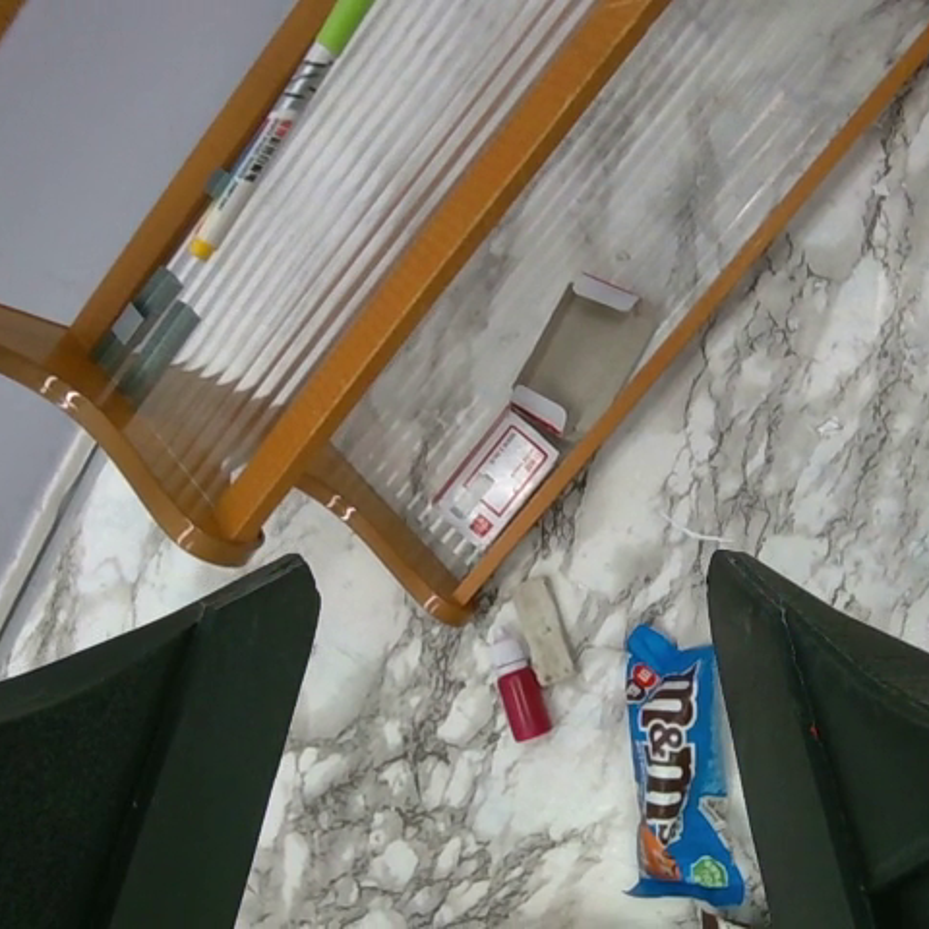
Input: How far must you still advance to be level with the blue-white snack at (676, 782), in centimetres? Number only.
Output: 2.6
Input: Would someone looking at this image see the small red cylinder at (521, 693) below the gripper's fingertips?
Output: yes
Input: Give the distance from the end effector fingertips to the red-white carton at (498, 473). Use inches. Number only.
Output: 10.0
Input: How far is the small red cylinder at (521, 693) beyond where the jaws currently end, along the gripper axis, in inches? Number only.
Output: 3.2
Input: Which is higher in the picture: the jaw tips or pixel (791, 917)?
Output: the jaw tips
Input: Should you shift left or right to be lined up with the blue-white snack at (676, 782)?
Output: right
